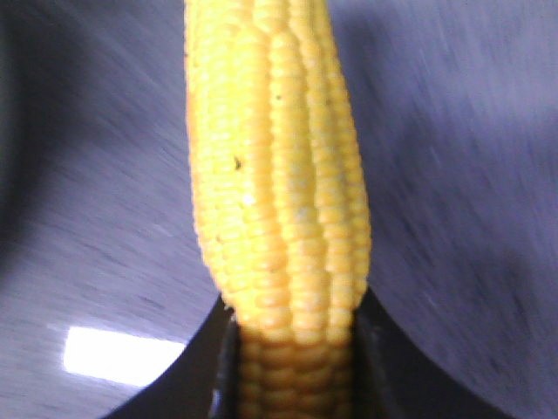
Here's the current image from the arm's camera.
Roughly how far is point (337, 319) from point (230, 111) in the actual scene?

49 mm

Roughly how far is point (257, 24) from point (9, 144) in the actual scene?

167 mm

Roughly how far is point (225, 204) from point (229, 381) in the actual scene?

34 mm

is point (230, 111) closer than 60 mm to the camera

nope

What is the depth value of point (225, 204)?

90 mm

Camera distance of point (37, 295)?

214 mm

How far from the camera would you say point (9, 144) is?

204 mm

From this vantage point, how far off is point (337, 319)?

89 mm

